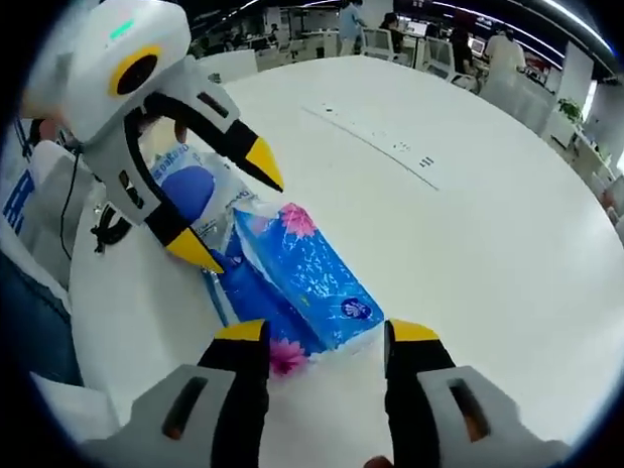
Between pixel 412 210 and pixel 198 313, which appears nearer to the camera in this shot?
pixel 198 313

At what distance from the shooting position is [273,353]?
0.440ft

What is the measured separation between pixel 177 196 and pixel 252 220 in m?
0.14

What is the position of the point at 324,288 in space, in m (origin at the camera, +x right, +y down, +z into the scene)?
(0.008, 0.039, 0.148)

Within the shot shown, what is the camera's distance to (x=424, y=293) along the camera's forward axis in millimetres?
152

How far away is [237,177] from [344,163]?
12.8 centimetres

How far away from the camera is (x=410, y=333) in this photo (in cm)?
8.4

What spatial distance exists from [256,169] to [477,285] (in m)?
0.21

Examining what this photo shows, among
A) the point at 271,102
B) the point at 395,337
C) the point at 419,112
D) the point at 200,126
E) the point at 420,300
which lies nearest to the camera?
the point at 395,337

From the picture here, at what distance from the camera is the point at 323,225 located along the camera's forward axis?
19.8 cm

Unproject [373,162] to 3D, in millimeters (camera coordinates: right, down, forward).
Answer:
(75, -87, 243)

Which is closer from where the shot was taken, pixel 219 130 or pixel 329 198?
pixel 219 130

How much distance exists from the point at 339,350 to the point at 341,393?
0.113 ft

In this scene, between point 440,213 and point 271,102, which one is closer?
point 440,213

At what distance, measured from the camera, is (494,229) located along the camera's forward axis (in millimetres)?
174

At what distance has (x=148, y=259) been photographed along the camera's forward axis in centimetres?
19.3

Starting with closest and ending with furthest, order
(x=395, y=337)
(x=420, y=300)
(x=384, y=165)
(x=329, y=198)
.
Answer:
(x=395, y=337)
(x=420, y=300)
(x=329, y=198)
(x=384, y=165)

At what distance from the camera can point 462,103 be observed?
380mm

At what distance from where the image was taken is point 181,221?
0.12 meters

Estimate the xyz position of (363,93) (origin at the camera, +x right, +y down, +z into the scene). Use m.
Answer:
(0.111, -0.311, 0.386)

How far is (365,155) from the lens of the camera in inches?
9.94

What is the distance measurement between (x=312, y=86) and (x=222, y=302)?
1.659 feet

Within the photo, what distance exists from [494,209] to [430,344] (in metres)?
0.22
